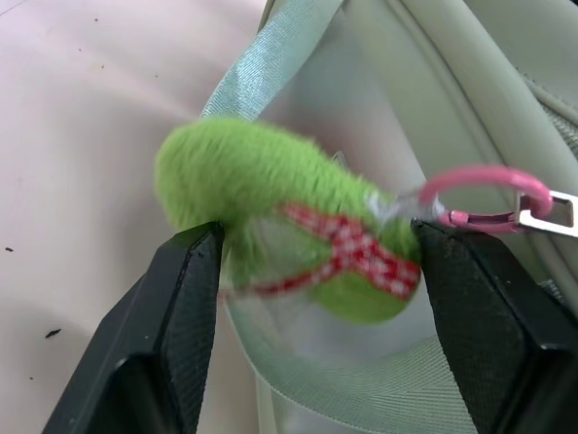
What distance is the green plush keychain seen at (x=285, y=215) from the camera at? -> 91 millimetres
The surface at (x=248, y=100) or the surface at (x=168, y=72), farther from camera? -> the surface at (x=168, y=72)
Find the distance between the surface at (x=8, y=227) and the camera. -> 169 millimetres
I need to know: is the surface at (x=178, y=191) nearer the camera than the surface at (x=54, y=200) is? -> yes
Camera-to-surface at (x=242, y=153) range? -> 90 millimetres
